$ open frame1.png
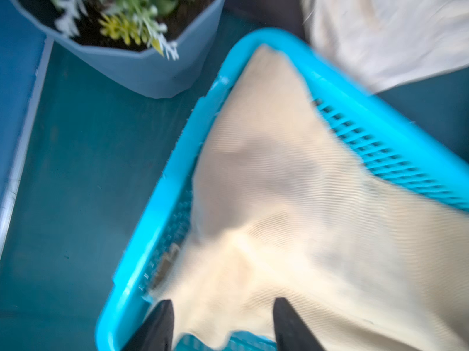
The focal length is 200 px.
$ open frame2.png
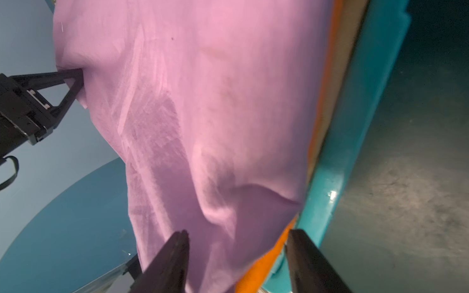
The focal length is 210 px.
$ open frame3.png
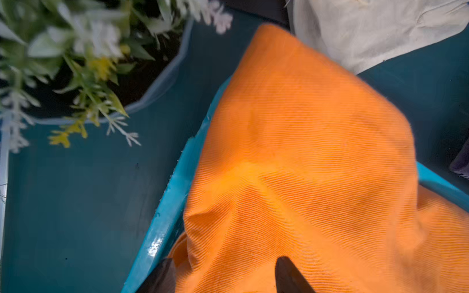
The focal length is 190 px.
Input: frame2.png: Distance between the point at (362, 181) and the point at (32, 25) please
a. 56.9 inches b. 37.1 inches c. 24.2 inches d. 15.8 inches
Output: c. 24.2 inches
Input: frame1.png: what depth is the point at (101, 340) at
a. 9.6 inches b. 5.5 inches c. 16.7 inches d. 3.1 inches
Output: b. 5.5 inches
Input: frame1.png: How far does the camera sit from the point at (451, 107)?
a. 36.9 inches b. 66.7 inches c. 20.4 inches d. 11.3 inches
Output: d. 11.3 inches
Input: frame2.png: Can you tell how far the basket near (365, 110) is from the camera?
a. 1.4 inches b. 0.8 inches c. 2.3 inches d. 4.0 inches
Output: d. 4.0 inches
